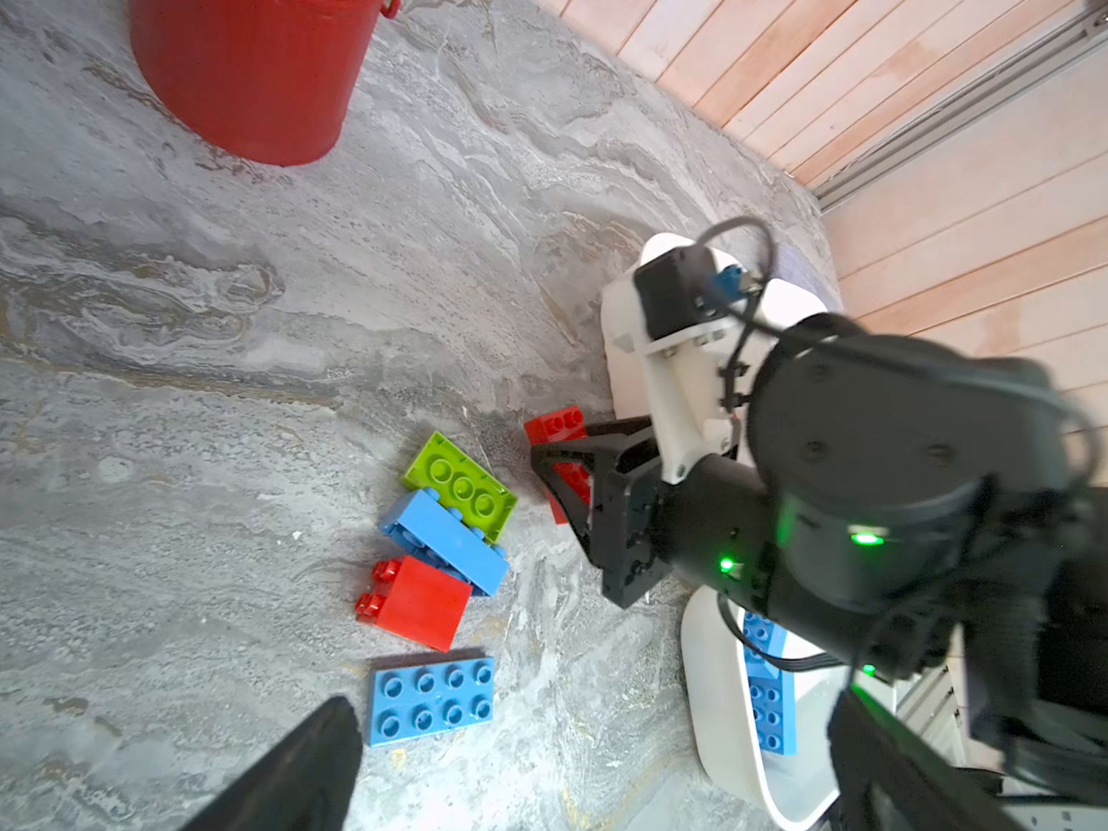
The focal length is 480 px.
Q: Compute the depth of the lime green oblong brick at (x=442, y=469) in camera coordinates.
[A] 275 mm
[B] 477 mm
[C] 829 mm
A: A
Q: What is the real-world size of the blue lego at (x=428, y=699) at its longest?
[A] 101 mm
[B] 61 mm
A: B
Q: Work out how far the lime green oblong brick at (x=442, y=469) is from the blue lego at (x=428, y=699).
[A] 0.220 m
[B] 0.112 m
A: B
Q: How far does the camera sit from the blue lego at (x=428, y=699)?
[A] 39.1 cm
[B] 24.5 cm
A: B
